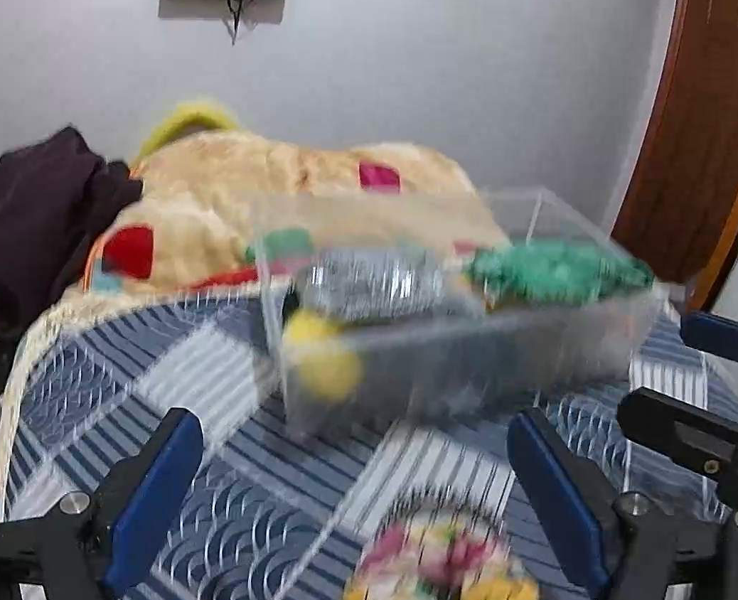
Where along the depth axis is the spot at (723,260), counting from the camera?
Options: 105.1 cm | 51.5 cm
105.1 cm
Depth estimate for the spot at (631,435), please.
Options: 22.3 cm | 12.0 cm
12.0 cm
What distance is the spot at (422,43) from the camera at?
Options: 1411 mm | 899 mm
1411 mm
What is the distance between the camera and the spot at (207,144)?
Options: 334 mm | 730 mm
730 mm
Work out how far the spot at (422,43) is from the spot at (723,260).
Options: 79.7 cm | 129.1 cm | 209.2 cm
129.1 cm
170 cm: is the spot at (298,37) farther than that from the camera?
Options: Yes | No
No
